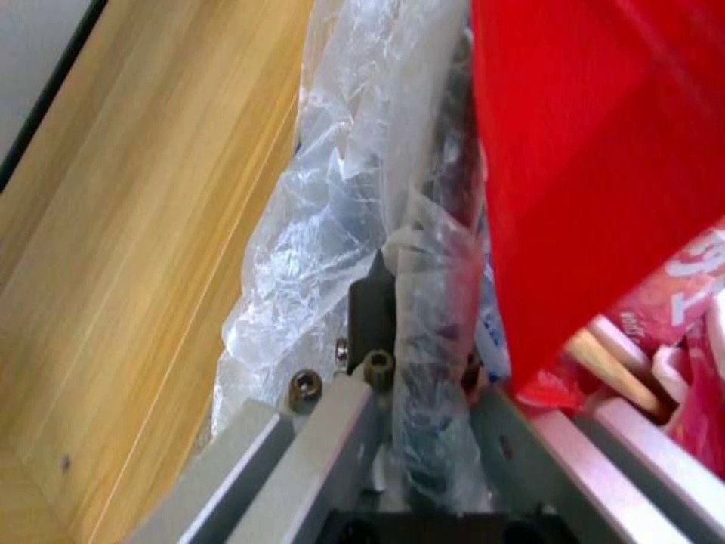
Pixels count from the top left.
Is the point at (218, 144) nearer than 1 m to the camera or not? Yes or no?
Yes.
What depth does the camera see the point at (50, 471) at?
That's 0.381 m.
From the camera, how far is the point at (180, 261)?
Estimated at 0.405 m.
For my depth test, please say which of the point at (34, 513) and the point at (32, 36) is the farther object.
The more distant is the point at (32, 36).
